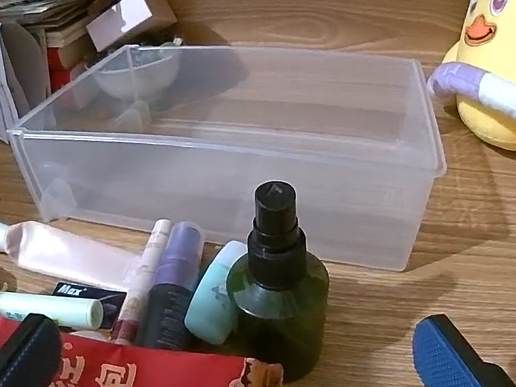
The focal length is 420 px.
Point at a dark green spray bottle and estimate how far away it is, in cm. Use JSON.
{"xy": [277, 285], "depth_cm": 15.4}
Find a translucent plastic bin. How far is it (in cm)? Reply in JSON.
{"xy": [153, 107], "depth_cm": 39.0}
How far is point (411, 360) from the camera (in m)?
0.181
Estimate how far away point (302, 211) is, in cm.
21.9
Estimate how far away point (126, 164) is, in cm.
23.5
